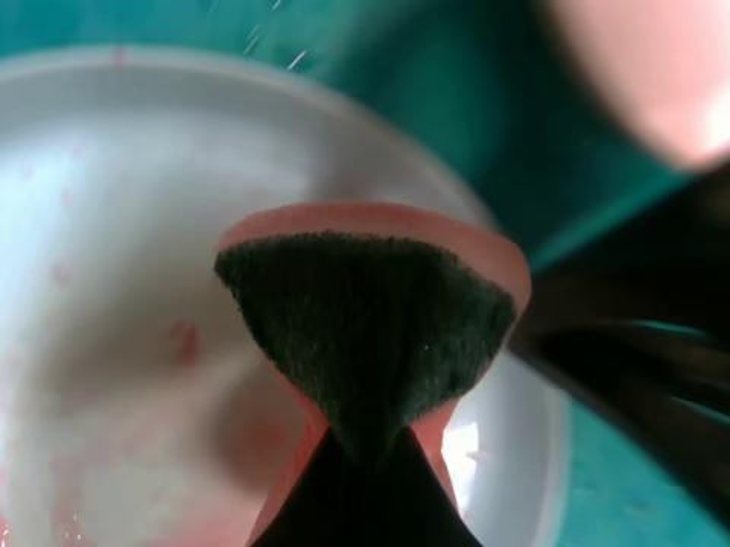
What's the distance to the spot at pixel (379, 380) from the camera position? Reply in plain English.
Looking through the camera, the spot at pixel (379, 380) is about 3.0 in away.
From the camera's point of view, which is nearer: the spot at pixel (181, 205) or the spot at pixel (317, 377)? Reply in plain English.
From the camera's viewpoint, the closer of the spot at pixel (181, 205) and the spot at pixel (317, 377) is the spot at pixel (317, 377).
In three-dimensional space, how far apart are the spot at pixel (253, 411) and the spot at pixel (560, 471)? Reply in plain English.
As the crow flies, the spot at pixel (253, 411) to the spot at pixel (560, 471) is 3.6 in.
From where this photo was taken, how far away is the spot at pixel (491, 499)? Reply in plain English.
The camera sees the spot at pixel (491, 499) at a depth of 5.6 in.
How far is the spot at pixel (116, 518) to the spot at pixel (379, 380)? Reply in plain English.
The distance of the spot at pixel (116, 518) from the spot at pixel (379, 380) is about 3.9 in.
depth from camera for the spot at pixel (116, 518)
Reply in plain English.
The spot at pixel (116, 518) appears at a camera distance of 5.0 in.
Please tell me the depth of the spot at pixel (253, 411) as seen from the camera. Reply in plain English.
The spot at pixel (253, 411) is at a depth of 5.1 in.
